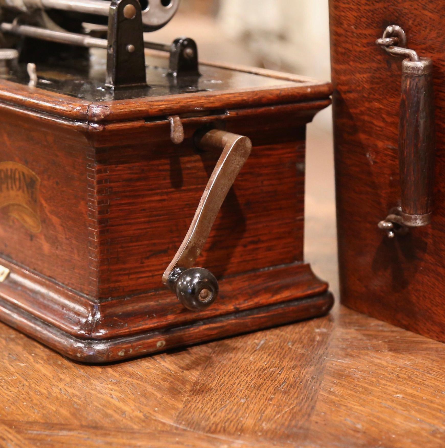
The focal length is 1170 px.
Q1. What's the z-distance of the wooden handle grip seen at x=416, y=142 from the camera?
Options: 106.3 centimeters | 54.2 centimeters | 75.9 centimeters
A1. 75.9 centimeters

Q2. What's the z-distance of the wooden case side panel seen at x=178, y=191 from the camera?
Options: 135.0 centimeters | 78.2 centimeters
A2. 78.2 centimeters

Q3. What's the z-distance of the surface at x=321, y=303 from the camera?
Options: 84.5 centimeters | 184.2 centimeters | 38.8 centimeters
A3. 84.5 centimeters

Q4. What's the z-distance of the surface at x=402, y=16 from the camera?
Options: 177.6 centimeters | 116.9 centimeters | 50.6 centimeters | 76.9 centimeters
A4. 76.9 centimeters

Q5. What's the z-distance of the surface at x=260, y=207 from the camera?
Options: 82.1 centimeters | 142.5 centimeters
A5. 82.1 centimeters

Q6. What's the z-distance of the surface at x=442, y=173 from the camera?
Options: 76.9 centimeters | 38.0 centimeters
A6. 76.9 centimeters

